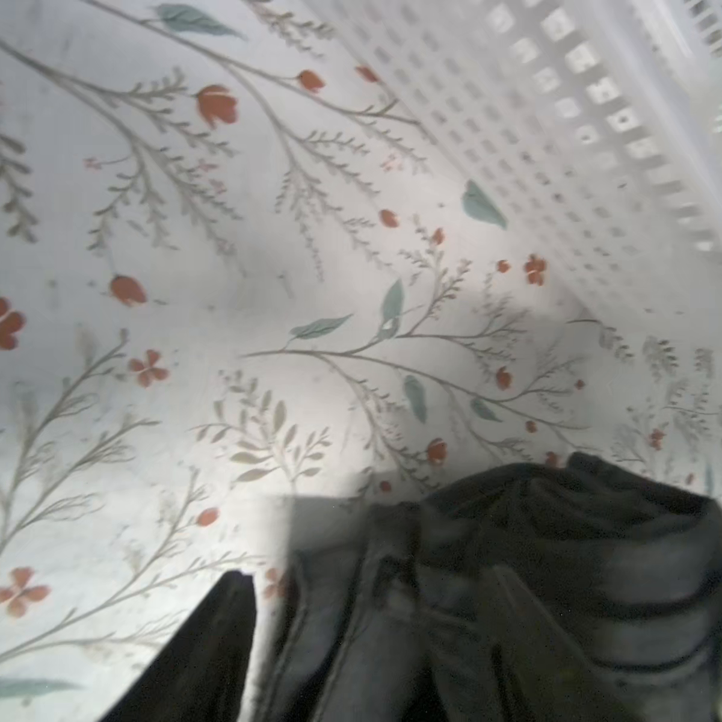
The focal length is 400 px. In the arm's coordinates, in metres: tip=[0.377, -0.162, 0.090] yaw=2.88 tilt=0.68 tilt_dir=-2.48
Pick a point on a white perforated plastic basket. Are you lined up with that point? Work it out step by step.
White perforated plastic basket: pixel (672, 96)
Spot straight below the gripper: (280, 505)
Error right in the image ≈ 0.075 m
Error up in the image ≈ 0.114 m
Image right, in the arm's axes = (cos(yaw), sin(yaw)) = (cos(2.88), sin(2.88)) = (-0.966, 0.259)
Image up, in the arm's axes = (-sin(yaw), cos(yaw)) = (-0.259, -0.966)
Move = error right · image right + error up · image up = 0.075 · (-0.966, 0.259) + 0.114 · (-0.259, -0.966) = (-0.102, -0.091) m
New position = tip + move = (0.377, -0.162) + (-0.102, -0.091) = (0.275, -0.253) m
Length of the move = √((-0.102)² + (-0.091)²) = 0.137 m
Lined up (within 0.02 m)? 0.137 ≥ 0.02, so no
